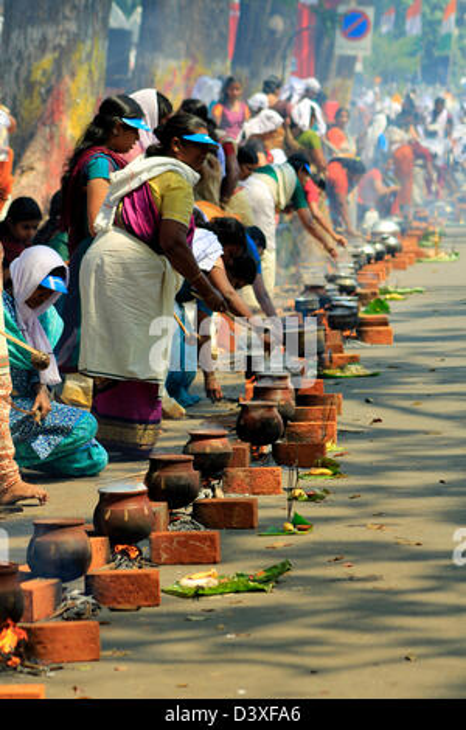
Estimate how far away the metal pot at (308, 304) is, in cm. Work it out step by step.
Opposite edges: (294, 306), (320, 306)
Physical size ≈ 20.3 cm
Size in pixels = 320 - 294 = 26 px
Focal length ≈ 2510 px
Depth = focal length × physical size / size in pixels = 2510 × 20.3 / 26 = 1959.7 cm
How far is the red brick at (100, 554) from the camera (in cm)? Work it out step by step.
Opposite edges: (98, 536), (97, 570)
Physical size ≈ 12.5 cm
Size in pixels = √((98 - 97)² + (570 - 536)²) = 34 px
Depth = focal length × physical size / size in pixels = 2510 × 12.5 / 34 = 922.8 cm
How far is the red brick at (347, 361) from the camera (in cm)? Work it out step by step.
Opposite edges: (331, 361), (360, 359)
Physical size ≈ 20.4 cm
Size in pixels = √((360 - 331)² + (361 - 359)²) = 29 px
Depth = focal length × physical size / size in pixels = 2510 × 20.4 / 29 = 1765.7 cm
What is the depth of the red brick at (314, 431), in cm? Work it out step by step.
Opposite edges: (285, 432), (337, 433)
Physical size ≈ 26.7 cm
Size in pixels = √((337 - 285)² + (433 - 432)²) = 52 px
Depth = focal length × physical size / size in pixels = 2510 × 26.7 / 52 = 1288.8 cm
